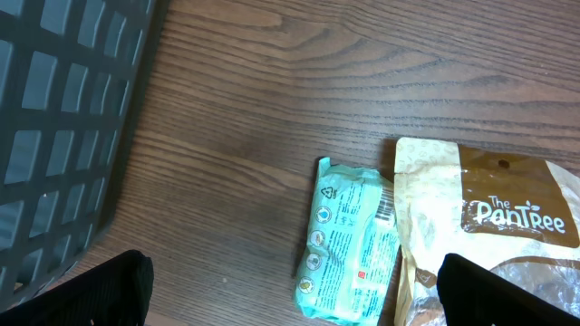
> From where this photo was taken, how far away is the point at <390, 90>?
9.5 inches
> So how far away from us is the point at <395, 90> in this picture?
9.5 inches
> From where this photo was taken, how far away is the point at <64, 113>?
6.1 inches
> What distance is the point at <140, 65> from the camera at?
8.7 inches
